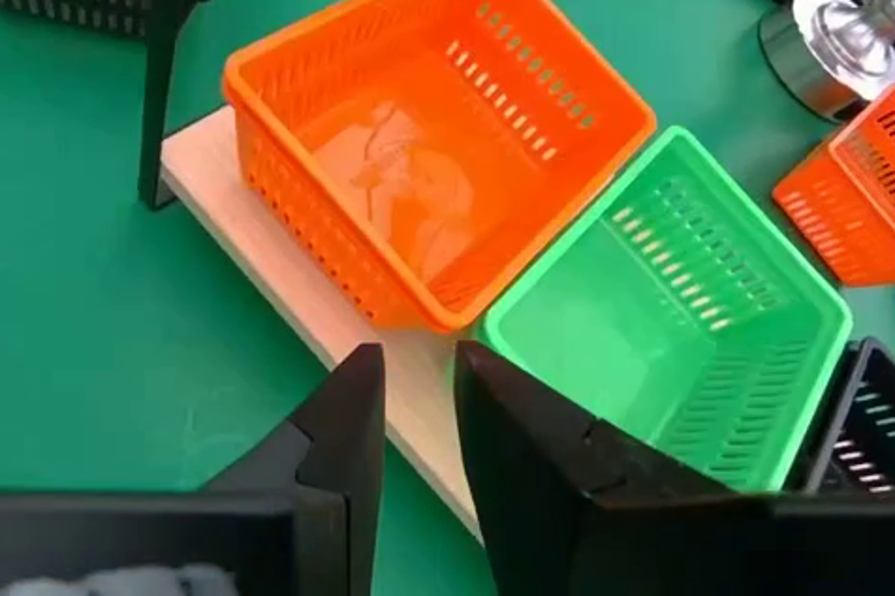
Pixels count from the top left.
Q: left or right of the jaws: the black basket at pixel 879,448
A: Right
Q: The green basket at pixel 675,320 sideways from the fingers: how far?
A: Right 13.7 centimeters
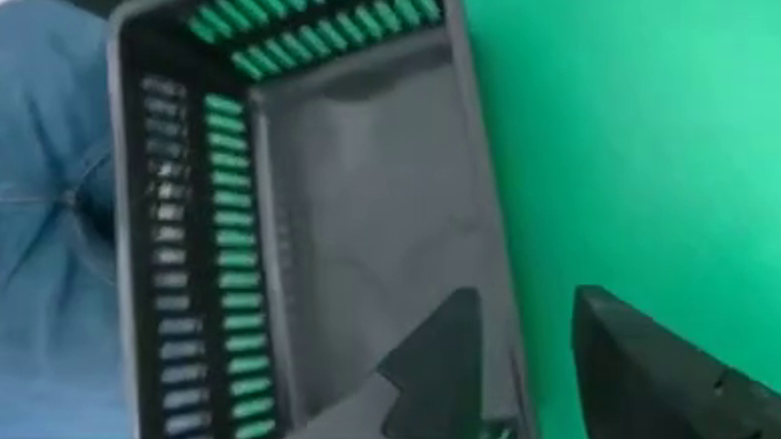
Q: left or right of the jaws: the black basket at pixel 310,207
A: Left
